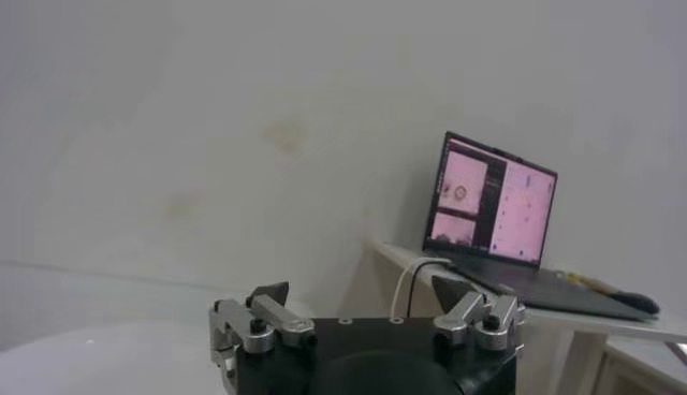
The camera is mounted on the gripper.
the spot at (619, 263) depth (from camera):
1035 mm.
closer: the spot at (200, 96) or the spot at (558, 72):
The spot at (200, 96).
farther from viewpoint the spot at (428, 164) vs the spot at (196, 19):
The spot at (428, 164).
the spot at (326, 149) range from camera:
726 mm.
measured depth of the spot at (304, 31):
687 mm.
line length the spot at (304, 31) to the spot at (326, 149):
231 mm.
